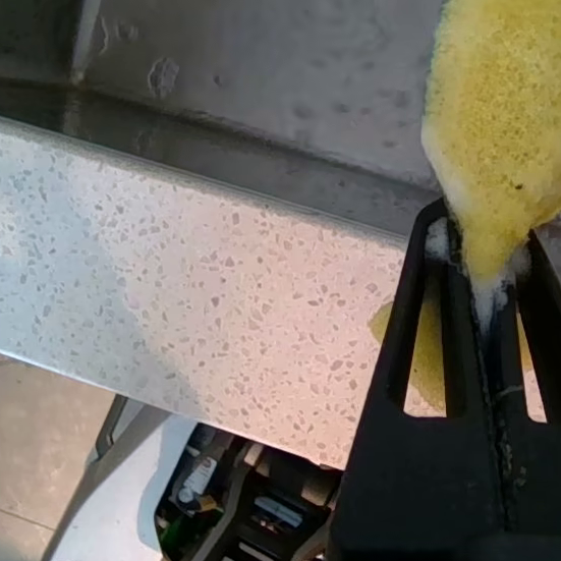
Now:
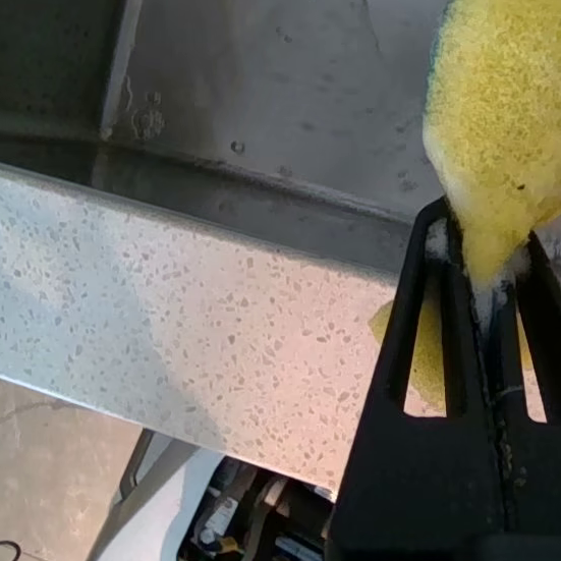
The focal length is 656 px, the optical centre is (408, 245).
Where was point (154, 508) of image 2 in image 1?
[131, 468]
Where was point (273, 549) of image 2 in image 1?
[252, 508]
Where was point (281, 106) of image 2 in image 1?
[267, 52]
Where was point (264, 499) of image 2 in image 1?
[243, 459]
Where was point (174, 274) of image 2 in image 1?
[152, 229]
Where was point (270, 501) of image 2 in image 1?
[249, 461]
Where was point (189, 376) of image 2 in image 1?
[169, 340]
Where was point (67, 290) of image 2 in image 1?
[33, 245]
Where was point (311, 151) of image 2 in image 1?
[298, 101]
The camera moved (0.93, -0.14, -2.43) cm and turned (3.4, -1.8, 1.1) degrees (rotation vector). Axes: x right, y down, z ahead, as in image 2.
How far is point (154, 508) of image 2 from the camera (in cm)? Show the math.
Same point in image 1: (131, 468)
Lens distortion: small
Without the rotation = (131, 468) rotated by (-3.4, 1.8, -1.1) degrees = (154, 514)
Shift in y = 514 - 508 = 6 px, too small to triangulate
Depth by eye: about 102.4 cm
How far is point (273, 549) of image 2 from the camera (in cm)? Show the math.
Same point in image 1: (252, 508)
Lens distortion: small
Without the rotation = (252, 508) rotated by (-3.4, 1.8, -1.1) degrees = (275, 555)
Shift in y = 555 - 549 = 6 px, too small to triangulate
Depth by eye: about 99.7 cm
